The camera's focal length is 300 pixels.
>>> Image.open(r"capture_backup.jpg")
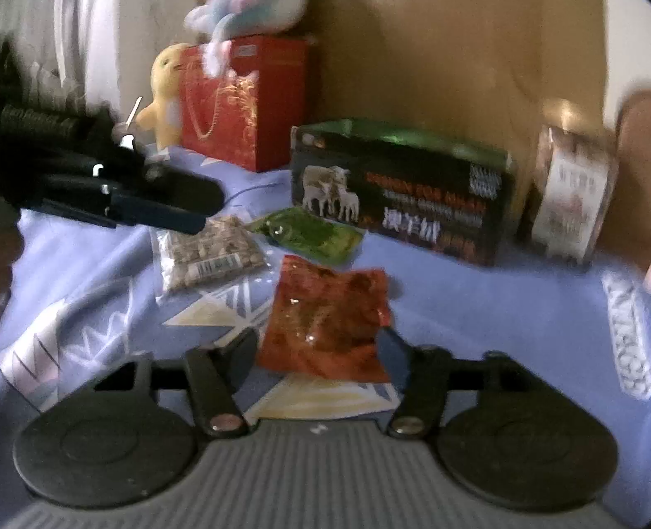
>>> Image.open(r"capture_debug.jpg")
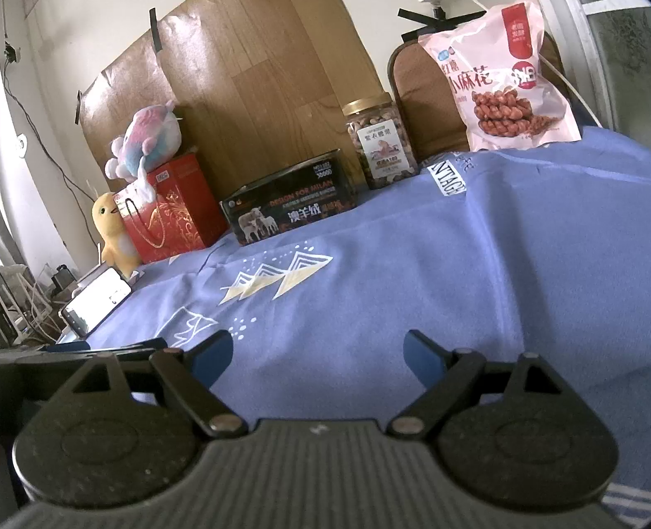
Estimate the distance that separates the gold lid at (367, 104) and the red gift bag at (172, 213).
42.2 centimeters.
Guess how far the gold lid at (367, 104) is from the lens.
44.7 centimeters.
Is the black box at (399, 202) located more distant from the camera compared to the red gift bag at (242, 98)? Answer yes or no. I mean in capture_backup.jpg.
No.
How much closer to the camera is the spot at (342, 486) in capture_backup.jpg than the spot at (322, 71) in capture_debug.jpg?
45.5 centimeters.
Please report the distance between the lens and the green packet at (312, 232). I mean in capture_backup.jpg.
24.1 centimeters.
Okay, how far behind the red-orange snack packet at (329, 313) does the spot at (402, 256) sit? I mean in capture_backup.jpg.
7.4 centimeters.
